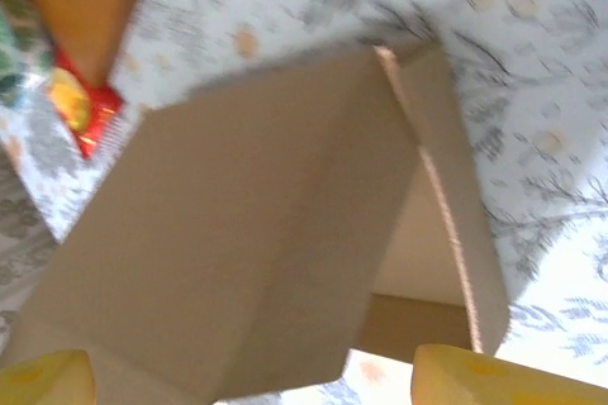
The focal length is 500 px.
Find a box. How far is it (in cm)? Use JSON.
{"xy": [219, 271], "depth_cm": 17.0}
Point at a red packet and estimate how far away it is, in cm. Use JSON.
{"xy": [86, 109], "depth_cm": 43.9}
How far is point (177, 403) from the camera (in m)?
0.144
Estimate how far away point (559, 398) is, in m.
0.071
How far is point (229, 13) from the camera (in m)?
0.291
